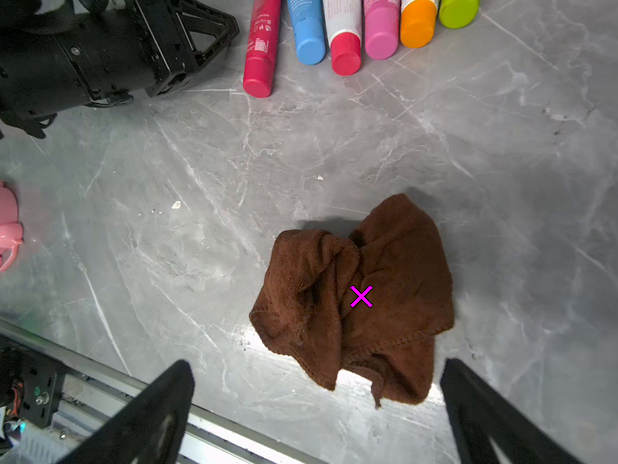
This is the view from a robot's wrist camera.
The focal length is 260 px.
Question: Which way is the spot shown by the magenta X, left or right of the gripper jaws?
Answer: right

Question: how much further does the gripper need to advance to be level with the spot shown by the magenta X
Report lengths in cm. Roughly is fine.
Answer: 10

